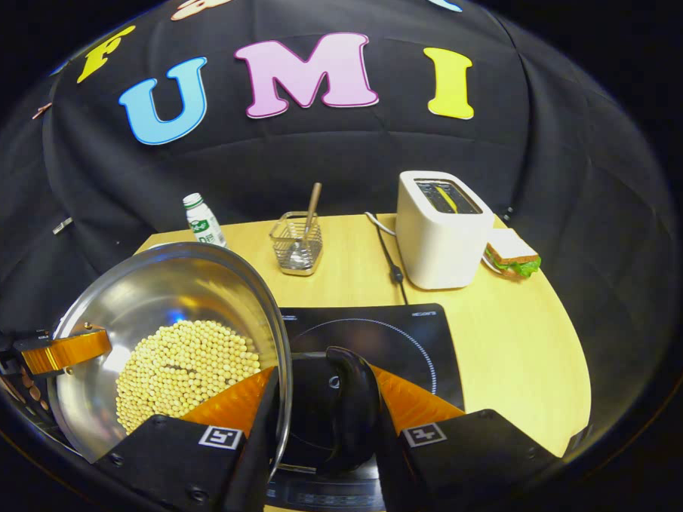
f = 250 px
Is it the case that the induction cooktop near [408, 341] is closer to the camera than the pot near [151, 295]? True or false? False.
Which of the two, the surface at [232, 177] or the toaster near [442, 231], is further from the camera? Checking the surface at [232, 177] against the toaster near [442, 231], the farther from the camera turns out to be the surface at [232, 177].
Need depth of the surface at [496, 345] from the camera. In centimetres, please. The surface at [496, 345] appears at a camera distance of 29.4 centimetres.
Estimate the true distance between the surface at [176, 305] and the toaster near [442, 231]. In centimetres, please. Measured point to point, the surface at [176, 305] and the toaster near [442, 231] are 34.0 centimetres apart.
